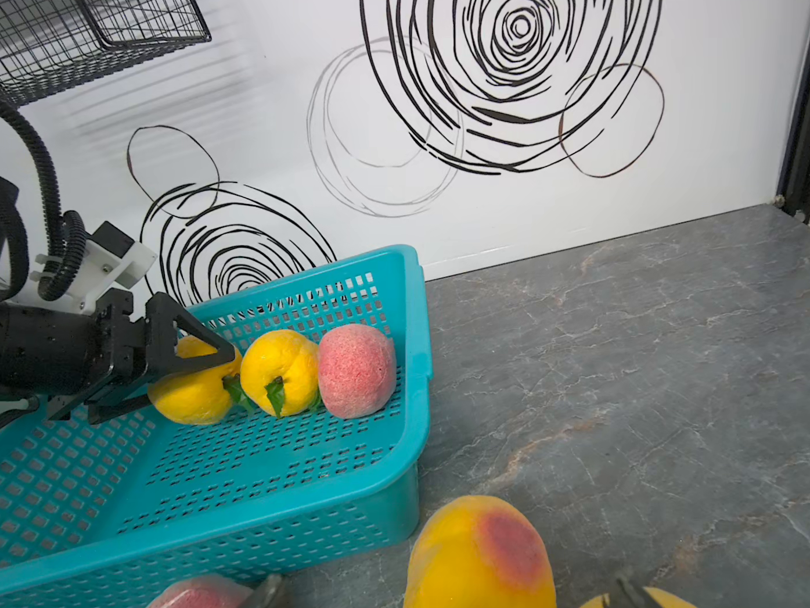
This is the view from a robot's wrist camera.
What's the remaining forward stroke to the teal basket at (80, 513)?
0.16 m
Is the separation between the pink peach at (355, 349) and the tool tip below 0.5 m? Write 1 for yes and 0 for no.
1
Relative to the gripper, how far over to the left or right is the teal basket?
left 0.32 m
